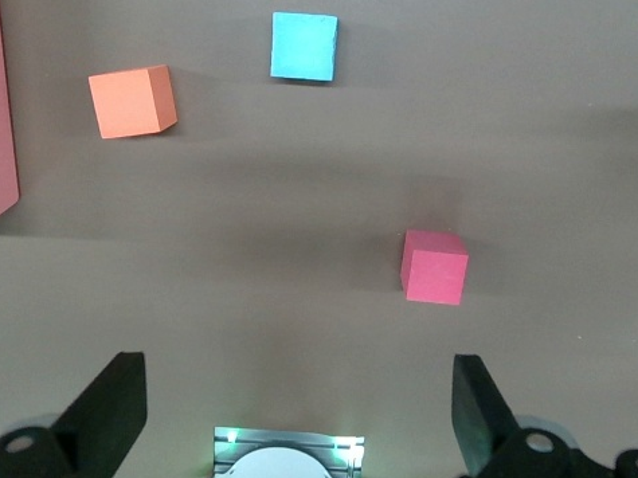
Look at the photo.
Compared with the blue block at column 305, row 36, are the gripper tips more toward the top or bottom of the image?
bottom
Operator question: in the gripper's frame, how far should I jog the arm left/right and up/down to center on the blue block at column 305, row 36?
left 0.017 metres / up 0.157 metres
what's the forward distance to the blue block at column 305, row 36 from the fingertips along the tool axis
0.335 metres
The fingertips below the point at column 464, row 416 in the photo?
no
